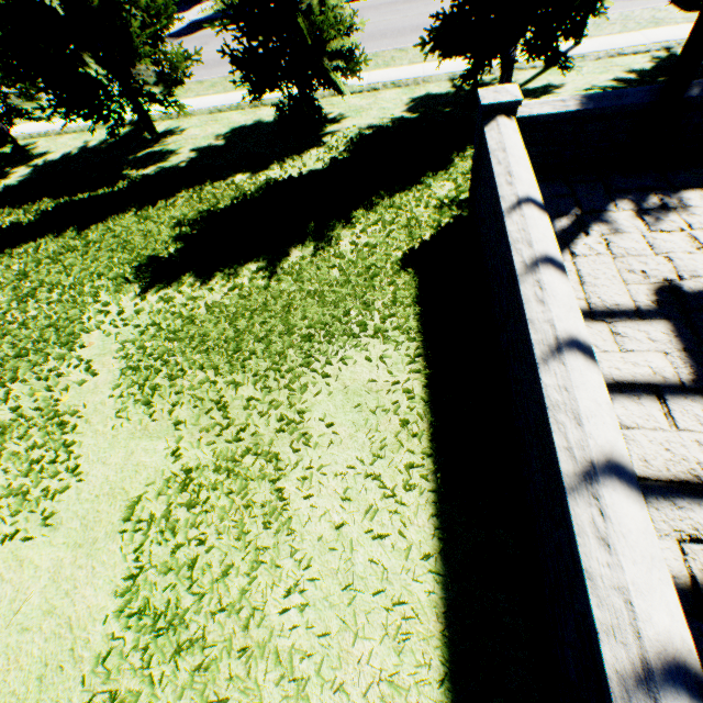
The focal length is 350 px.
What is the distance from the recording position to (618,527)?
166 cm

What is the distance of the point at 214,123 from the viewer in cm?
1171

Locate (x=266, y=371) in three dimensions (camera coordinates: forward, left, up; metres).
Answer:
(4.05, 0.98, -0.23)

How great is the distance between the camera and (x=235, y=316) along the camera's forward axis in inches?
186

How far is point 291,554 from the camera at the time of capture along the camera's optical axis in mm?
2723

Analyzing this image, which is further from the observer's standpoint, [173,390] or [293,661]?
[173,390]

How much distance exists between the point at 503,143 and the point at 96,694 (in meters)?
5.88

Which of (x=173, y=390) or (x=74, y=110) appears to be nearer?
(x=173, y=390)

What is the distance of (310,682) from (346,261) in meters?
4.52

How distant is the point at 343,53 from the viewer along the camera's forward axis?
9109 millimetres

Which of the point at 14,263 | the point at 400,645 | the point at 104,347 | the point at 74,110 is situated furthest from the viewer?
the point at 74,110

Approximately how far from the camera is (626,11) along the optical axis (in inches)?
452

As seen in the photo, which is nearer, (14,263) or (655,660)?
(655,660)

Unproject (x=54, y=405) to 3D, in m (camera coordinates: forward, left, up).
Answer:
(4.13, 3.49, -0.64)

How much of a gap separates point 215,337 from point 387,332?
7.19 feet

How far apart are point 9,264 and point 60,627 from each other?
7.01 meters

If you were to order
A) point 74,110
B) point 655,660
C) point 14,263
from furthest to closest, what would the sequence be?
point 74,110
point 14,263
point 655,660

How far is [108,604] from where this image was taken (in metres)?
2.75

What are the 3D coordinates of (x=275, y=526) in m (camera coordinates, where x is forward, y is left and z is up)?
(2.92, 0.63, -1.45)

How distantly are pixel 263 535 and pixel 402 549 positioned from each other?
114cm

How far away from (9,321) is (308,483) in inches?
216

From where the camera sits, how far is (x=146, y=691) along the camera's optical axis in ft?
7.82

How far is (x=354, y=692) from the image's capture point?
2.22m
